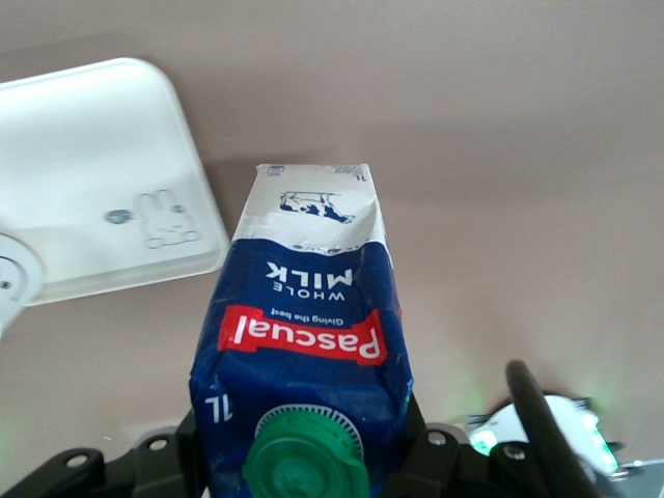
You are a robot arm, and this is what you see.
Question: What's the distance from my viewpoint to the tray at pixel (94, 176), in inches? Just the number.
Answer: 15.5

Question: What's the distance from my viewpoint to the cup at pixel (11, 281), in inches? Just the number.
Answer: 15.4

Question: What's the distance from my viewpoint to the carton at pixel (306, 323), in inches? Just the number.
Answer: 5.4

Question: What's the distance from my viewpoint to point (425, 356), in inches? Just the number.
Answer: 21.6

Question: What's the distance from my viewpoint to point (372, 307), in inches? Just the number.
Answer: 5.6

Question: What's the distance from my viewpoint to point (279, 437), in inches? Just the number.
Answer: 4.3

